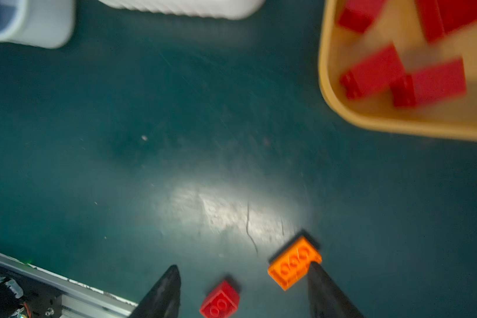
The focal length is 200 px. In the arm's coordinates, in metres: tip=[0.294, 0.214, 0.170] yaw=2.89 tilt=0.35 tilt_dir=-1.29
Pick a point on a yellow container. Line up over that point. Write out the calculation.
Yellow container: at (352, 118)
Spot straight below the gripper: (261, 189)
Gap right in the image: about 0.077 m
Gap up in the image: about 0.078 m
Image right, in the arm's axes = (cos(yaw), sin(yaw)) = (cos(2.89), sin(2.89)) = (-0.969, 0.249)
Image up, in the arm's axes = (-sin(yaw), cos(yaw)) = (-0.249, -0.969)
Move = gap right * image right + gap up * image up = 0.077 * (-0.969, 0.249) + 0.078 * (-0.249, -0.969) = (-0.094, -0.056) m
Goal = tip + move = (0.294, 0.214) + (-0.094, -0.056) = (0.200, 0.158) m
Length of the move = sqrt((-0.094)^2 + (-0.056)^2) = 0.109 m
Already lined up (within 0.02 m)? 0.109 >= 0.02, so no
